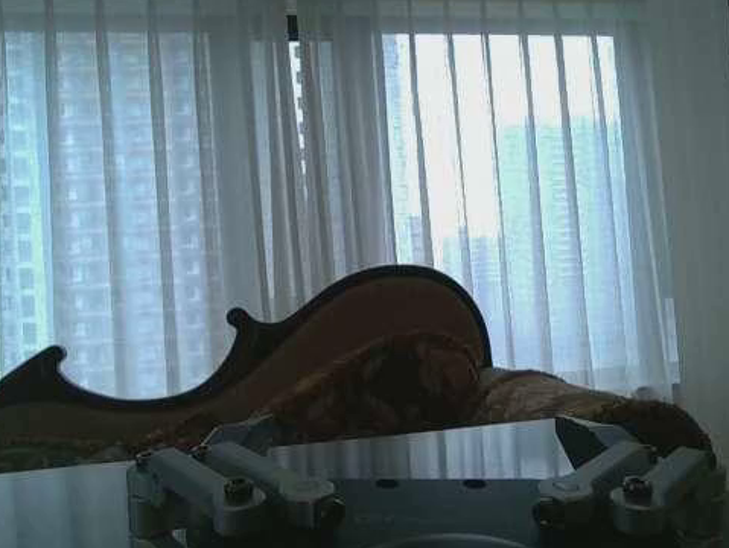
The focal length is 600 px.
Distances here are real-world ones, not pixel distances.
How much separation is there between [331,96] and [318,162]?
0.980 feet

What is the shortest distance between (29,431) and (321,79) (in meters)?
1.75

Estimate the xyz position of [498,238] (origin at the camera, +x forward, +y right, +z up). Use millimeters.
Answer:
(2635, 596, 159)

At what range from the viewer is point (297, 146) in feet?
8.39

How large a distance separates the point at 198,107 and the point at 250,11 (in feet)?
1.56

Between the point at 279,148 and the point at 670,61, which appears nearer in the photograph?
the point at 670,61

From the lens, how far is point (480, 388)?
165.7cm

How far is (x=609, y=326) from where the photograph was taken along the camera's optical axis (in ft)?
8.75

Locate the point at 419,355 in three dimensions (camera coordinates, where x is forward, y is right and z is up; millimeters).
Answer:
(1655, 154, -227)

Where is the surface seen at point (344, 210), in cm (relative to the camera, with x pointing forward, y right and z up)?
(256.3, -8.2, 27.0)

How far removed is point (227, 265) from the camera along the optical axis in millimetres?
2467

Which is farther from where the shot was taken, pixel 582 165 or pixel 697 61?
pixel 582 165

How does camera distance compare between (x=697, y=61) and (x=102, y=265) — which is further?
(x=102, y=265)

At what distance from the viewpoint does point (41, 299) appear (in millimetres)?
2358

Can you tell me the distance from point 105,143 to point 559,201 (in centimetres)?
194.7

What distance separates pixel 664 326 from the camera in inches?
107.46

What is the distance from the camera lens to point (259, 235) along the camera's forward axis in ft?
8.18

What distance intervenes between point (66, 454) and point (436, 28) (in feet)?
7.28

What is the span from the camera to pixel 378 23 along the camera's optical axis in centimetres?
264.6

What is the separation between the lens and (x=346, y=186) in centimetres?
257.2

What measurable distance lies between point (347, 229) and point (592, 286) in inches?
45.00
